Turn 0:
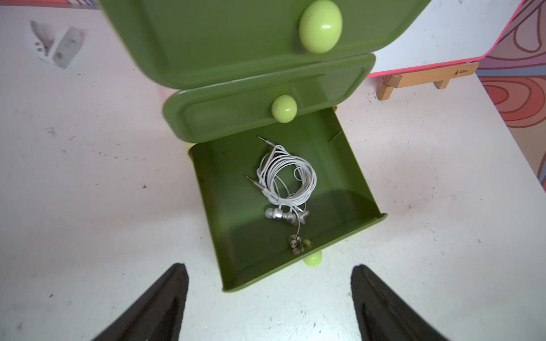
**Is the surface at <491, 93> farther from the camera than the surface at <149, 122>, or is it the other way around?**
Probably the surface at <491, 93>.

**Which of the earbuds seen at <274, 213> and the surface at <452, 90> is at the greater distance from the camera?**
I'd go with the surface at <452, 90>.

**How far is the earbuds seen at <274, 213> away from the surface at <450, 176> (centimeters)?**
Just about 32.6 centimetres.

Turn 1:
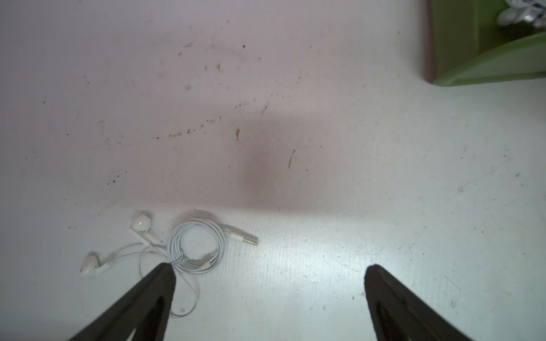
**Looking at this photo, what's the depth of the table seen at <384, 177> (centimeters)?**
About 18.1 centimetres.

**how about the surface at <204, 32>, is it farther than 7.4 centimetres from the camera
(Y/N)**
Y

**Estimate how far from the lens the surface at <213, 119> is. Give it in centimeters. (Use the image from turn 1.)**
It's about 18.2 centimetres away.

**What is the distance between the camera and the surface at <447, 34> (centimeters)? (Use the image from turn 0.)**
I'd estimate 30.1 centimetres.

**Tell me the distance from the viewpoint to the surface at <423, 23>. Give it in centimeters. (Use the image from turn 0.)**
Close to 27.2 centimetres.

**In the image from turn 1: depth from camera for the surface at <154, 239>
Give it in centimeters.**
It's about 18.1 centimetres away.

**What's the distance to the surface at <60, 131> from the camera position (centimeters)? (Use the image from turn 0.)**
Roughly 24.4 centimetres from the viewpoint.

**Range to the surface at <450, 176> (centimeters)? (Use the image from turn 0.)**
Maybe 33.8 centimetres.

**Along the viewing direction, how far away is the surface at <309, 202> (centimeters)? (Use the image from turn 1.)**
It's 18.1 centimetres away.

